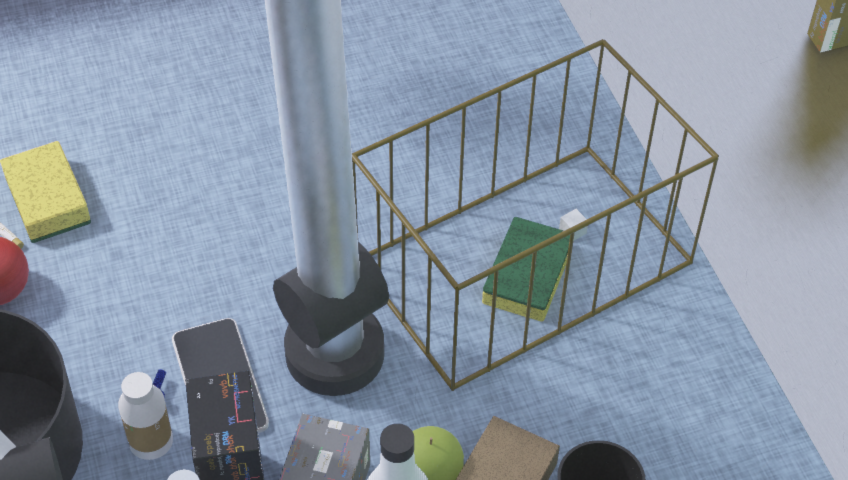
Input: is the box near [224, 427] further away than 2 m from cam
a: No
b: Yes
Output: a: No
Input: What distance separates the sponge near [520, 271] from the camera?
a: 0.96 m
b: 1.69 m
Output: b: 1.69 m
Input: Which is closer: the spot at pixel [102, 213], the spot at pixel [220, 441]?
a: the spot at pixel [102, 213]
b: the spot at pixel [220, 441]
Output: b: the spot at pixel [220, 441]
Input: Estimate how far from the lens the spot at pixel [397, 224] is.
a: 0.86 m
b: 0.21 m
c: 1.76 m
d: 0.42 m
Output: c: 1.76 m
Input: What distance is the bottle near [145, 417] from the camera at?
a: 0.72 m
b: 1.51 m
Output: b: 1.51 m
